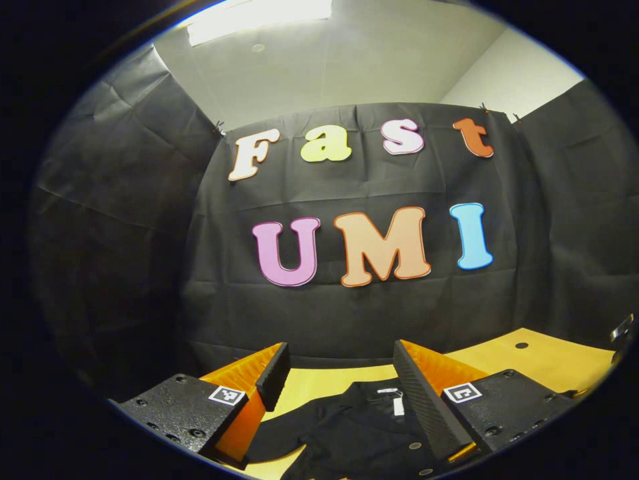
Tell me the distance from the viewpoint to pixel (469,230). Use centimetres. -> 61.8
closer one? pixel (247,234) / pixel (522,241) -> pixel (522,241)
distance camera pixel (225,327)
Use centimetres. -> 78.1
Check whether the distance from the camera to pixel (350,211) exceeds 200 centimeters. -> no
How long would a straight line from pixel (522,241) to pixel (350,211) be, in centimetres? -> 67.2
So how far away from us is pixel (205,335) in this picture, in centimetres? -> 76.0
Checking: how far is pixel (508,295) from my camera right now, in centimetres? -> 50.3
